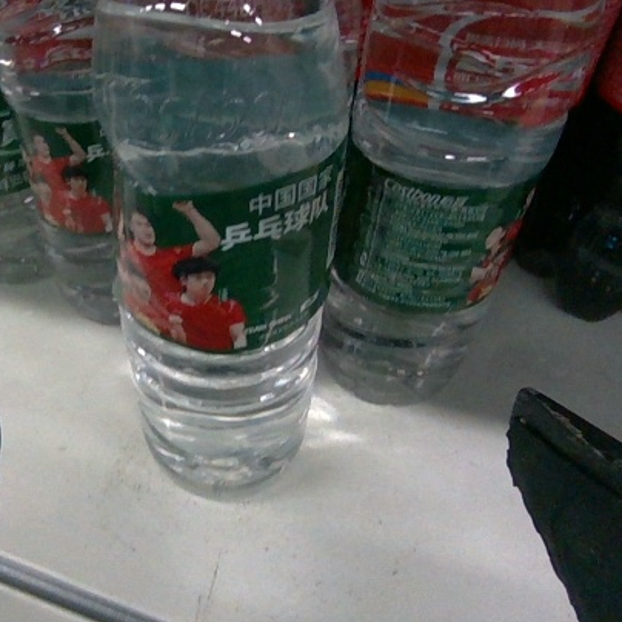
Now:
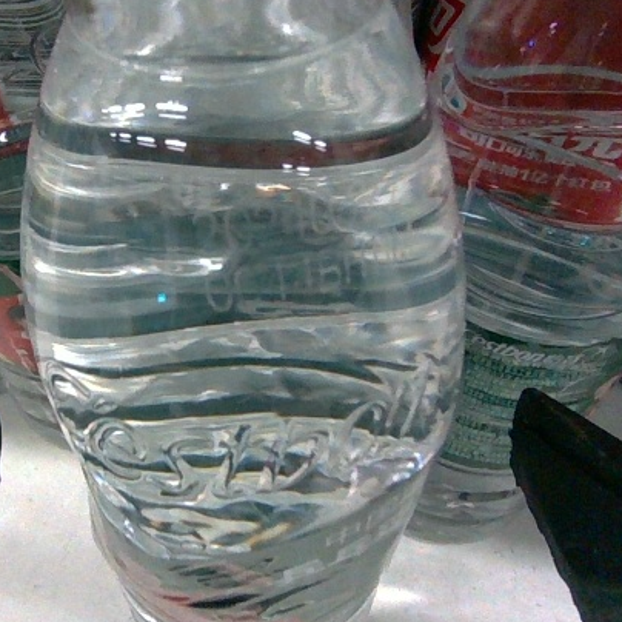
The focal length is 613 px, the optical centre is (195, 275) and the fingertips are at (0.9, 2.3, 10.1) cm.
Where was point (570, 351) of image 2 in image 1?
[458, 194]
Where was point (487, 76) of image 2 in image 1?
out of view
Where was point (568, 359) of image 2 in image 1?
[458, 201]
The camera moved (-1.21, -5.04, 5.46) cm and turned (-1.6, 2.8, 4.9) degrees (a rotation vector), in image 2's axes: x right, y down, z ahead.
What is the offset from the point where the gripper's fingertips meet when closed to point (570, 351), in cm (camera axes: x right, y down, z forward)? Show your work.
Match in image 1: (458, 194)
Lens distortion: small
With the camera's turn undone = (458, 194) rotated by (1.6, -2.8, -4.9) degrees = (416, 158)
Disparity in y = 158 - 351 = -193 px
Pixels from centre = 158 - 275 = -117 px
Depth = (focal length * move down - pixels from centre * move ahead) / disparity = (613 * (-5.04) - (-117) * 5.46) / (-193) = (-3089.52 - (-638.82)) / (-193) = -2450.7 / (-193) = 12.7 cm
Right of the camera = (x - centre x) * depth / focal length = (570 - 195) * 12.7 / 613 = 7.8 cm
Down from the camera = (y - centre y) * depth / focal length = (351 - 275) * 12.7 / 613 = 1.6 cm
Offset = (right, down, depth) - fingertips = (7.8, 1.6, 12.7) - (0.9, 2.3, 10.1) = (6.9, -0.7, 2.6) cm
Between the fingers? no
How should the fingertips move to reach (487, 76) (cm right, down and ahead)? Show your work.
Match in image 1: out of view, so can't triangulate
Estimated depth ≈ 11.2 cm
Right of the camera = (x - centre x) * depth / focal length = (487 - 195) * 11.2 / 613 = 5.3 cm
Down from the camera = (y - centre y) * depth / focal length = (76 - 275) * 11.2 / 613 = -3.6 cm
Offset = (right, down, depth) - fingertips = (5.3, -3.6, 11.2) - (0.9, 2.3, 10.1) = (4.4, -5.9, 1.1) cm
Between the fingers? no
